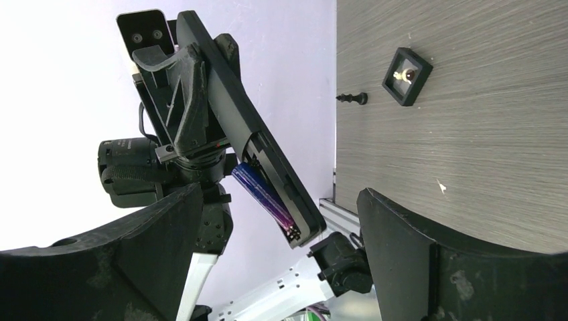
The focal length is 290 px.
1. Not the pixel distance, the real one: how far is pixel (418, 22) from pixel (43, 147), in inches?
29.0 inches
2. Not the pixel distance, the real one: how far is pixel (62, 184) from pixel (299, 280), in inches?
21.1 inches
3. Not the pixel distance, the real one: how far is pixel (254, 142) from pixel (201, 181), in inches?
7.2 inches
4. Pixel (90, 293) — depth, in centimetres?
Looks like 6.5 centimetres.
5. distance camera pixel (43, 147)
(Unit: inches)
Around 23.1 inches.
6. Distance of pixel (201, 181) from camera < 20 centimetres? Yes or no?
no
